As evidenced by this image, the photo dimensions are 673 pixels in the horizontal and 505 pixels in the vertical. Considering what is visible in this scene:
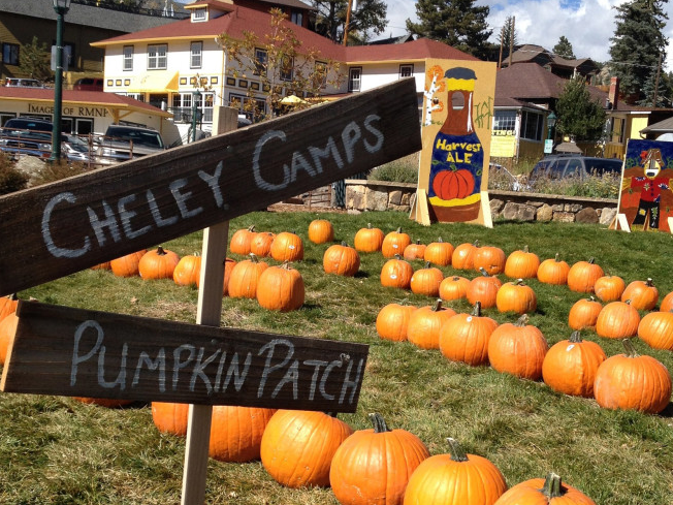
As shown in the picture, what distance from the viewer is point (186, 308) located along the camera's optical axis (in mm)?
7336

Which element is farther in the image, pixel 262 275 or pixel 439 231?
pixel 439 231

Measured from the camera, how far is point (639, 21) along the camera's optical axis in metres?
66.5

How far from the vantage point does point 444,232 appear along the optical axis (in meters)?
12.5

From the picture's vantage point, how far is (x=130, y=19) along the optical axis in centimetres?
6403

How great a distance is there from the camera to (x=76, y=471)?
3.76 meters

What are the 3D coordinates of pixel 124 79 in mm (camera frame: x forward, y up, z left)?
(48682, 11127, 13612)

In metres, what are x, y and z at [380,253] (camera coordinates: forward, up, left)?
(10.98, -0.02, -0.64)

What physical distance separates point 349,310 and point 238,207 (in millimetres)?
5602

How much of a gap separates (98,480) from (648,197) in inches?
494

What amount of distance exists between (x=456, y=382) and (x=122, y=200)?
400 centimetres

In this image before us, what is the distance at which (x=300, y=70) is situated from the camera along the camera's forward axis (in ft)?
100

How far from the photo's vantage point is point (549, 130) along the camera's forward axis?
1857 inches

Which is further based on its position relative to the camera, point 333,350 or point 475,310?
point 475,310

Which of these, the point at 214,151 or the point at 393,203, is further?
the point at 393,203

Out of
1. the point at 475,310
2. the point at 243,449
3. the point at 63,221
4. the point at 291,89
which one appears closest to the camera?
the point at 63,221

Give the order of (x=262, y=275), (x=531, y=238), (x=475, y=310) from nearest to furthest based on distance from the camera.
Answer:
(x=475, y=310)
(x=262, y=275)
(x=531, y=238)

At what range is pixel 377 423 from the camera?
3864 millimetres

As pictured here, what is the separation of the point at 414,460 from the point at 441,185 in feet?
33.3

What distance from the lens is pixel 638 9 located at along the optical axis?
65.7 m

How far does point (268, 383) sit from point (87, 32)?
65.1m

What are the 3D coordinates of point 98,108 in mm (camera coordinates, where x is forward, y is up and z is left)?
(43891, 8301, 13767)

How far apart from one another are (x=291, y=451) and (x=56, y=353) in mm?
2067
